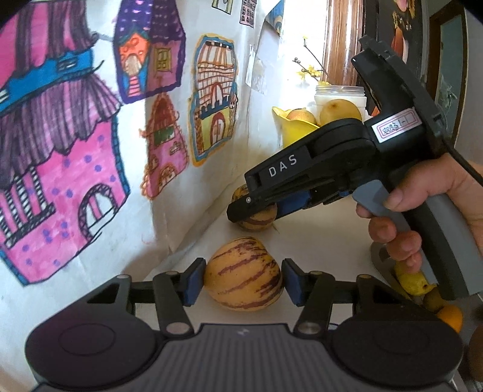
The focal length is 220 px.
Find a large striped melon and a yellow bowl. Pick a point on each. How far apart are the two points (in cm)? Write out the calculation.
Large striped melon: pixel (242, 276), depth ≈ 12.2 cm
Yellow bowl: pixel (292, 131), depth ≈ 30.2 cm
Difference in the image plane ≈ 16.6 cm
Depth difference = 30.2 − 12.2 = 18.0 cm
Straight-line distance = √(difference in the image plane² + depth difference²) = √(16.6² + 18.0²) = 24.5 cm
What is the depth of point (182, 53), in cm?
11.0
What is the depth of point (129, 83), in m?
0.08
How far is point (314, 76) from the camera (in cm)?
31.4
